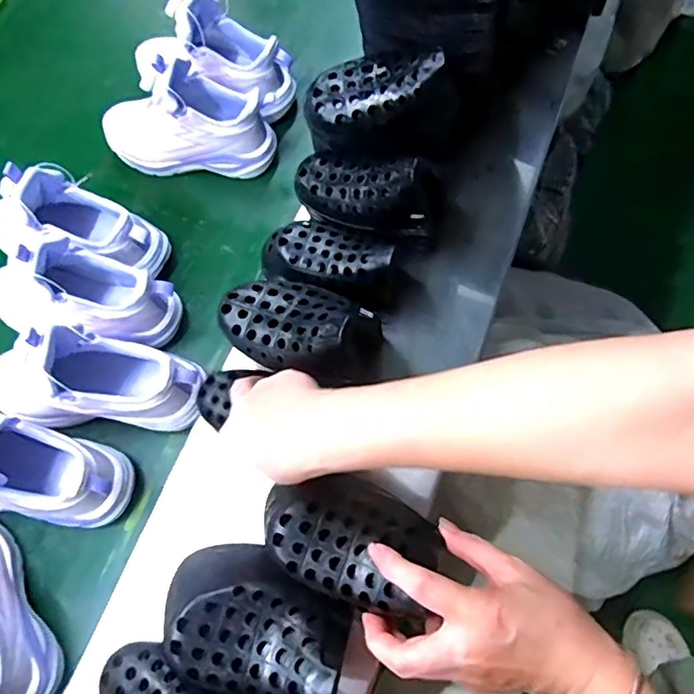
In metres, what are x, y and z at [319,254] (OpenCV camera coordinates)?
(-0.025, -0.084, 0.518)

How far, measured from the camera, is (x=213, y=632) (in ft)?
1.210

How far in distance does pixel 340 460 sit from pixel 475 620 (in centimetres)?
12.0

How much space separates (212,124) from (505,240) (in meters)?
0.342

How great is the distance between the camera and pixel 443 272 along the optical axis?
59.3 centimetres

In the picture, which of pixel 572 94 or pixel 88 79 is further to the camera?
pixel 572 94

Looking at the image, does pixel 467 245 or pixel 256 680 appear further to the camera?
pixel 467 245

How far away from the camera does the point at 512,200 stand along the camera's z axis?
63.9 centimetres

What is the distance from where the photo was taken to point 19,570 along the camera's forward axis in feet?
1.715

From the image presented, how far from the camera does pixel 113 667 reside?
0.397 meters

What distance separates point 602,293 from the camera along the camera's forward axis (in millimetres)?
1226

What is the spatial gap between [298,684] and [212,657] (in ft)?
0.193

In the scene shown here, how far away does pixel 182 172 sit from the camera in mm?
686

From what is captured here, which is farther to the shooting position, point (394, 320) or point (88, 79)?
point (88, 79)

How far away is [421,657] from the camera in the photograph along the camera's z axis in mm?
334

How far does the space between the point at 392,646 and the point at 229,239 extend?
460mm

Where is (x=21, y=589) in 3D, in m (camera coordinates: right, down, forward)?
(-0.292, 0.218, 0.513)

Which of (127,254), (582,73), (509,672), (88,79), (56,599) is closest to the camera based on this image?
(509,672)

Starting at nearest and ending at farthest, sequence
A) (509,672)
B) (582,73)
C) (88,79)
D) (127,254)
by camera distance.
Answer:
(509,672), (127,254), (88,79), (582,73)

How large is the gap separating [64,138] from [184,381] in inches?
16.15

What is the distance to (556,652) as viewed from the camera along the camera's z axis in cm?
32.8

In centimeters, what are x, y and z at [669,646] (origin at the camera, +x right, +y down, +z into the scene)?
(58.1, 53.9, 102.8)

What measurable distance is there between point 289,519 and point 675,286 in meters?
1.405
